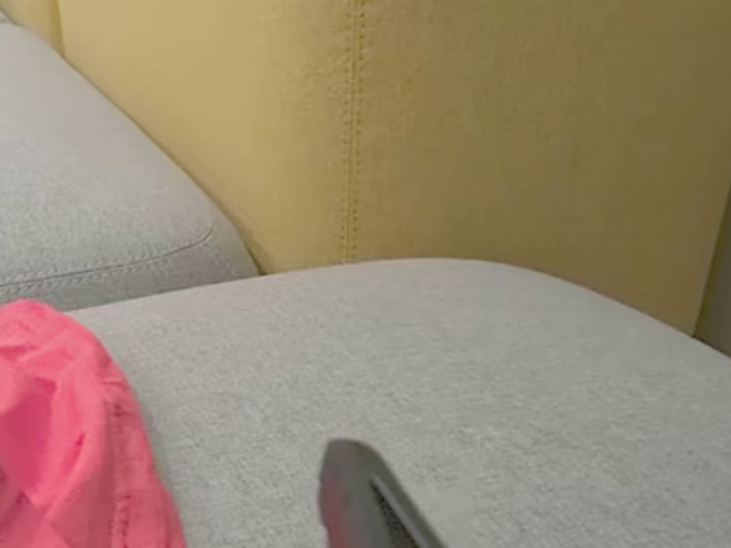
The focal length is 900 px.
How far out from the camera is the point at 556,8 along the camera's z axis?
1.887 feet

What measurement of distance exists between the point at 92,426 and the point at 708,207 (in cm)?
53.7

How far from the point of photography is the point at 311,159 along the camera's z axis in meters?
0.596

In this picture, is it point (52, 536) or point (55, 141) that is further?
point (55, 141)

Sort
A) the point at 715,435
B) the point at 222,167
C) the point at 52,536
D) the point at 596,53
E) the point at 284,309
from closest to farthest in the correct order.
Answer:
the point at 52,536
the point at 715,435
the point at 284,309
the point at 596,53
the point at 222,167

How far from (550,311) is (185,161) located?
17.97 inches

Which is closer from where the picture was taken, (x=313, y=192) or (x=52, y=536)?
(x=52, y=536)

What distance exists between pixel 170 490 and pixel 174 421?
43 millimetres

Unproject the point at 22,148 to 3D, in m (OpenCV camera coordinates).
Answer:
(-0.270, -0.104, 0.699)

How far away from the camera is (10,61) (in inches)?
41.05

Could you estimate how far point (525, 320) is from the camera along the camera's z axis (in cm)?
41.3

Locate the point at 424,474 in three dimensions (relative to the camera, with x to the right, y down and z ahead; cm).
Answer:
(1.8, 6.3, 29.0)

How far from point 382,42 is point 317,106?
0.056m

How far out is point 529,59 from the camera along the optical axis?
0.581 meters

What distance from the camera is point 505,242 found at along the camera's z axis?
0.624m

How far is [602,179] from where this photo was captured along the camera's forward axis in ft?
2.095

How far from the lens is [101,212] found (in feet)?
1.970

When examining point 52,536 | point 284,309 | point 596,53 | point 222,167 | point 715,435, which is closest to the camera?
point 52,536

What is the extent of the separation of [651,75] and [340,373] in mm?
358

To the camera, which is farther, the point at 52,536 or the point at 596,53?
the point at 596,53

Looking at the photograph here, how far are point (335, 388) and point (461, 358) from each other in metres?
0.057

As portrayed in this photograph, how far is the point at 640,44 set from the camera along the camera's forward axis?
1.996ft

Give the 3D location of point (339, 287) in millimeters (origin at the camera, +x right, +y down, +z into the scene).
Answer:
(-13, 7, 448)
